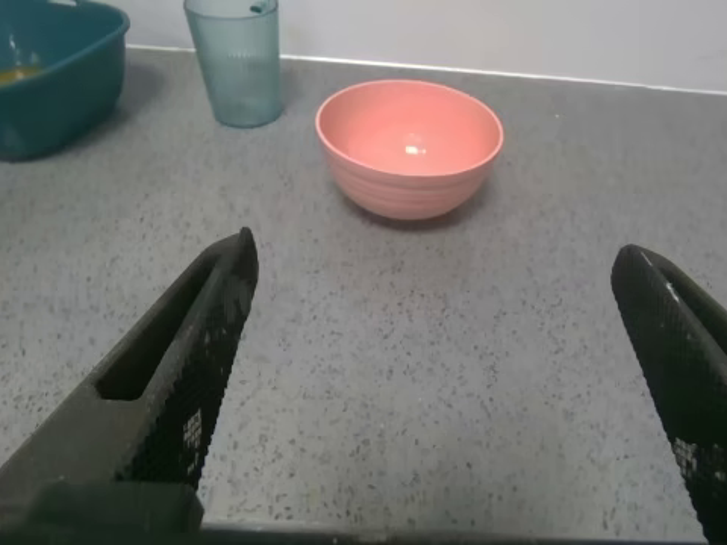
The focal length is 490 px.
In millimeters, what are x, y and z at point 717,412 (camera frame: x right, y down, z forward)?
(59, 23, 78)

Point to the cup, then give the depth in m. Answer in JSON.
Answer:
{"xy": [235, 61], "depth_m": 0.463}

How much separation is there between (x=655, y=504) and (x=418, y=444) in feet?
0.423

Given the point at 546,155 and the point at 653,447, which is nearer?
the point at 653,447

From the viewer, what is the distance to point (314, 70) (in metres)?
0.621

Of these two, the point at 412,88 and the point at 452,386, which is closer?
the point at 452,386

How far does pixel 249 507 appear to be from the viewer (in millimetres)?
250

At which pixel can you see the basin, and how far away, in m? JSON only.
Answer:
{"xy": [64, 94], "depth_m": 0.434}

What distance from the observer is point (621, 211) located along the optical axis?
430mm

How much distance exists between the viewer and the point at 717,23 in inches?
22.15

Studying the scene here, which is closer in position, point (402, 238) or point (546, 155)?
point (402, 238)

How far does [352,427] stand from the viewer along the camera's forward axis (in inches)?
11.05

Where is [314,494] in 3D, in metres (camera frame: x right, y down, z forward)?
(-0.025, 0.115, 0.254)

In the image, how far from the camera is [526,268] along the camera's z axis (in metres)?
0.375

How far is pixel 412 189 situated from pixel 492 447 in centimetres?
18.2

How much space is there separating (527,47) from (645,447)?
20.05 inches

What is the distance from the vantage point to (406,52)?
0.624m

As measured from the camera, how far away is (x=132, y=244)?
389mm

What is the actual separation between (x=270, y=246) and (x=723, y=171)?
1.502ft
